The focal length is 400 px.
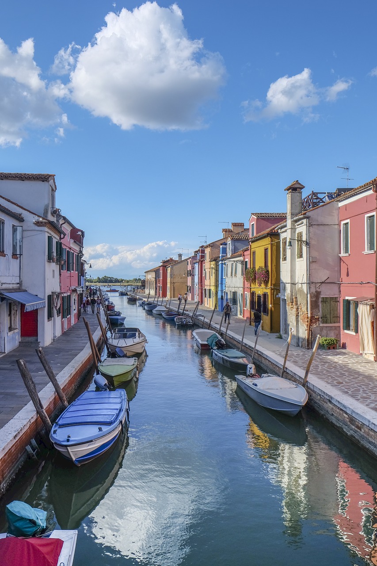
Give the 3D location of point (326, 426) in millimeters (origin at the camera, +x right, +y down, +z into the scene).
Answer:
(4315, 4460, 12500)

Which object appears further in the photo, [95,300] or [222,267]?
[95,300]

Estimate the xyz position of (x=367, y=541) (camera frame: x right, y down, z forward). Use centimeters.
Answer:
(319, 460, 713)

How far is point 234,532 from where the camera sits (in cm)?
749

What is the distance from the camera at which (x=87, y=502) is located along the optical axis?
28.7 feet

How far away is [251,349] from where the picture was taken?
21688mm

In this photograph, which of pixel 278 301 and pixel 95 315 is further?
pixel 95 315

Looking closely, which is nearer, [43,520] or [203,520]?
[43,520]

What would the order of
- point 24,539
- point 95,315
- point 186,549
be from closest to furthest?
1. point 24,539
2. point 186,549
3. point 95,315

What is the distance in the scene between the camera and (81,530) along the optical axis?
7.67 m

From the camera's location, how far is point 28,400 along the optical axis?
11.5 metres

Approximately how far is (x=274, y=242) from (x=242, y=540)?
68.2ft

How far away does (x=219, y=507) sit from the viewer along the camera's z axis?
8289 millimetres

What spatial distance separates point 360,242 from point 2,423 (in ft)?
49.6

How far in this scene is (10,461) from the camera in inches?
342

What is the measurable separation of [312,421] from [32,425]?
864 centimetres

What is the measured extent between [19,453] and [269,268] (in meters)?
20.7

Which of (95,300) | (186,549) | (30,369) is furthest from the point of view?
(95,300)

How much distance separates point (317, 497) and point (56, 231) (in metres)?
18.9

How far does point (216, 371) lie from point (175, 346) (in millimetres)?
8569

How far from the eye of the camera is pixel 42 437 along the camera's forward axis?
10.5 m

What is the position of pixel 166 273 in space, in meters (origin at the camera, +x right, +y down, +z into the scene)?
(-4.25, -1.74, 77.00)

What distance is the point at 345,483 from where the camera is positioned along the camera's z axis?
9227mm
